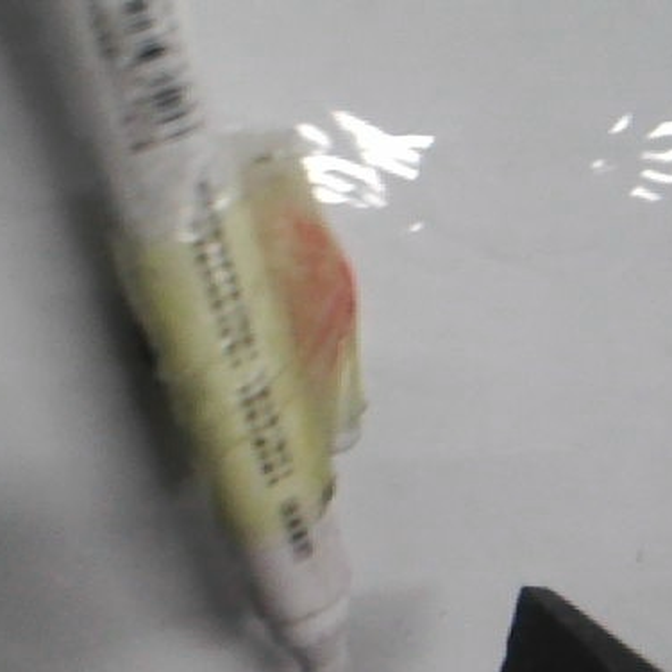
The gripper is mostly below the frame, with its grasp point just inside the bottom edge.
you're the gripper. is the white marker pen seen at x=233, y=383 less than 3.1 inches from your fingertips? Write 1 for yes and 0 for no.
1
